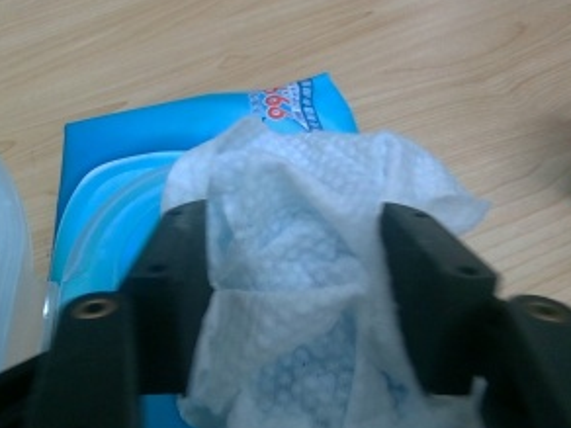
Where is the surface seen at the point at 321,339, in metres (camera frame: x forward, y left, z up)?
(0.094, -0.008, -0.028)

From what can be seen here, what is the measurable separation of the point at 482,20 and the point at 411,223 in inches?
9.82

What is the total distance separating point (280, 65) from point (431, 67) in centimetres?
9.2

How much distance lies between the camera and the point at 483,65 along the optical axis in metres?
0.264

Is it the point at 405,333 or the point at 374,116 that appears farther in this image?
the point at 374,116

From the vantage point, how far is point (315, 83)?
0.163 meters

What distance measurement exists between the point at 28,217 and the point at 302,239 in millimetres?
182

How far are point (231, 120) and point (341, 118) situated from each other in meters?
0.040

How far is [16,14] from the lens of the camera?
0.328 m

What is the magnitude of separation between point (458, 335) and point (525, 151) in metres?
0.183

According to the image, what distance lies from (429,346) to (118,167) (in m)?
0.111

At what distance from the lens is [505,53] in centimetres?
26.8

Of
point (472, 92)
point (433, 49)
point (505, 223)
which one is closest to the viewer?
point (505, 223)

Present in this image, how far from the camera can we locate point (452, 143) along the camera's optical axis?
0.232 metres

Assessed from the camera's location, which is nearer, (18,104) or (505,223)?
(505,223)

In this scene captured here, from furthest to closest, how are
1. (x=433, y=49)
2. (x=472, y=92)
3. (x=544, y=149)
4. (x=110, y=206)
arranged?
(x=433, y=49) > (x=472, y=92) > (x=544, y=149) > (x=110, y=206)

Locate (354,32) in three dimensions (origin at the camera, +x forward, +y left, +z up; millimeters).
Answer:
(288, -45, 121)

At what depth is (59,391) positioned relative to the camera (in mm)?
49

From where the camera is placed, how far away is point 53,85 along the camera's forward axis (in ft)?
0.911

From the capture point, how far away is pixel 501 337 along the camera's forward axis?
72mm

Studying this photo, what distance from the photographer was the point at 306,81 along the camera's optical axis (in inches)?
6.40

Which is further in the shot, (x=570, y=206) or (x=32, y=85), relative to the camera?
(x=32, y=85)

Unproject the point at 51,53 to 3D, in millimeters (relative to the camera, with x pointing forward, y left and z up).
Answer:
(297, 169, 116)
